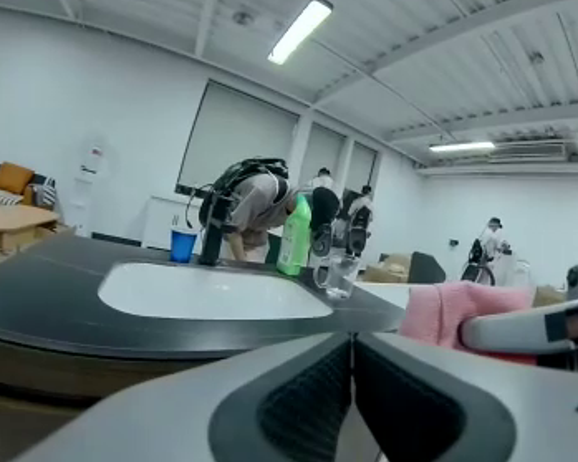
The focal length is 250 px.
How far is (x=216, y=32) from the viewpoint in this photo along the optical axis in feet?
8.809

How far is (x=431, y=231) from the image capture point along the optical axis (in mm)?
4573

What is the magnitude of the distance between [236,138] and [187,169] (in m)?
0.874

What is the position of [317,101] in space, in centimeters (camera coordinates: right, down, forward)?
(39.7, -209.5, 373.4)

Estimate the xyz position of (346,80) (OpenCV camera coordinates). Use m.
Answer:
(0.740, -2.112, 3.063)

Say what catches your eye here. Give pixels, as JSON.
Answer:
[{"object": "brown cabinet doors", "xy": [15, 393]}]

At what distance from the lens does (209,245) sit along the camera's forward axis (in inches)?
26.25

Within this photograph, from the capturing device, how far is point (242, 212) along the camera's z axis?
1.299m

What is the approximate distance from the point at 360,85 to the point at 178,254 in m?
3.388

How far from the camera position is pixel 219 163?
377.3 cm

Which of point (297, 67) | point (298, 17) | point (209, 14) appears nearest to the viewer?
point (298, 17)

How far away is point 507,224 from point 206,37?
532.8cm

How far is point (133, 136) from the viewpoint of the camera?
3.128 m

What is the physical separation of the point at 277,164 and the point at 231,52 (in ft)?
9.287

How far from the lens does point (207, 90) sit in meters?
3.486

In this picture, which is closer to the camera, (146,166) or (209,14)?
(209,14)

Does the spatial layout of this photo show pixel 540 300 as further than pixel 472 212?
No

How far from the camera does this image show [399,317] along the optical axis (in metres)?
0.504
